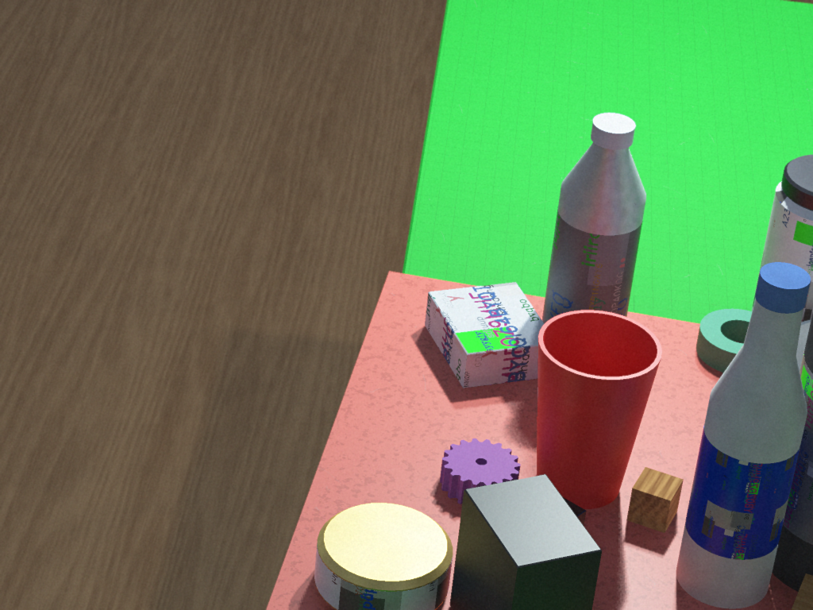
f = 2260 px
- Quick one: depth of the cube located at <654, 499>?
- roughly 1.48 m
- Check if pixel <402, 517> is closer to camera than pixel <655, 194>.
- yes
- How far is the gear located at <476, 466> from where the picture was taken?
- roughly 1.50 m
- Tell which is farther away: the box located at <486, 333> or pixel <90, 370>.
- pixel <90, 370>
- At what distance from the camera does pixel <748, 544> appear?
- roughly 1.41 m
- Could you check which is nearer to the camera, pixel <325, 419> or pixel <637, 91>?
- pixel <637, 91>
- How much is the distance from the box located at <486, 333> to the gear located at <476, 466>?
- roughly 0.15 m
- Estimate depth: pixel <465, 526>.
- roughly 1.37 m
